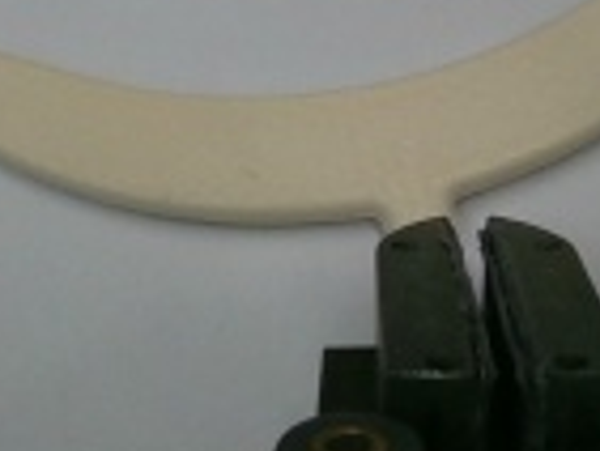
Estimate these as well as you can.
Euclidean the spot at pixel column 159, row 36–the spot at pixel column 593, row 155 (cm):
6.5
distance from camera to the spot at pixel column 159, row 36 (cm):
13.6
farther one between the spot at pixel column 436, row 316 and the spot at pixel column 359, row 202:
spot at pixel column 359, row 202
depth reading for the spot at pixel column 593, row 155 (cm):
10.5
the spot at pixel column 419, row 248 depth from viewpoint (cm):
8.8
